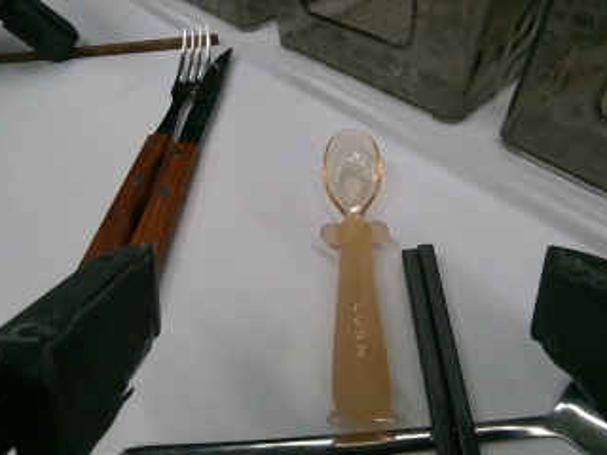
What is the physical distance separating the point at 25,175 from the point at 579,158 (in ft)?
0.909

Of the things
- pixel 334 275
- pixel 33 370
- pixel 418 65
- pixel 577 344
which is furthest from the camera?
pixel 418 65

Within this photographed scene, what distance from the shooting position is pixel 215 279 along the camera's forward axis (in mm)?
168

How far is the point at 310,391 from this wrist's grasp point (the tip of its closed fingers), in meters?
0.053

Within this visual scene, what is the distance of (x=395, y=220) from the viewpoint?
0.180 metres

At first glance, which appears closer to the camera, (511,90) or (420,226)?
(420,226)

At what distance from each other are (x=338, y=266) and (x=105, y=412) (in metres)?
0.113

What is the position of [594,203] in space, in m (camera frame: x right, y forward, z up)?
(0.126, 0.177, 0.010)

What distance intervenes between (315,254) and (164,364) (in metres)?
0.071

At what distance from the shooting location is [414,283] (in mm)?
154

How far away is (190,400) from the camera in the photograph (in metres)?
0.137

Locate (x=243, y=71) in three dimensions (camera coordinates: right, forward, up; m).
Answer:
(-0.040, 0.276, 0.105)

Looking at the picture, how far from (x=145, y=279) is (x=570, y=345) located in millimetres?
81

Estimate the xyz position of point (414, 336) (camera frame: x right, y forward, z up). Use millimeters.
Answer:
(39, 145, -39)

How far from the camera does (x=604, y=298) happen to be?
0.230ft

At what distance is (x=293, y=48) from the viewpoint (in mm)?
284

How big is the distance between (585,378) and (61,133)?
10.87 inches

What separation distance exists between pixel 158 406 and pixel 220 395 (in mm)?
21

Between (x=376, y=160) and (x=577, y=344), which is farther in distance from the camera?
(x=376, y=160)

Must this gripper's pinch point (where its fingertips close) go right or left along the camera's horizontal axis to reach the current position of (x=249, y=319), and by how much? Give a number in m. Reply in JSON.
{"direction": "left", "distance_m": 0.029}

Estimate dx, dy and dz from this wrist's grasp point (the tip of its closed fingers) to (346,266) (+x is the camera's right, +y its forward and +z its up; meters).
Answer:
(0.007, 0.042, -0.008)

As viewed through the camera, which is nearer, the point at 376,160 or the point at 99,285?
the point at 99,285

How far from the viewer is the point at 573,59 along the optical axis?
0.521 feet

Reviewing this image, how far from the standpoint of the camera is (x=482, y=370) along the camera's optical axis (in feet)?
0.445

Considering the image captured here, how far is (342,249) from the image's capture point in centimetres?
16.1

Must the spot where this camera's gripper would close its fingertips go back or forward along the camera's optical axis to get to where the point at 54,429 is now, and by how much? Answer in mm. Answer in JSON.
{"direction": "back", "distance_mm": 58}

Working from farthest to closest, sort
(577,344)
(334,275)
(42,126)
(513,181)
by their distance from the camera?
(42,126), (513,181), (334,275), (577,344)
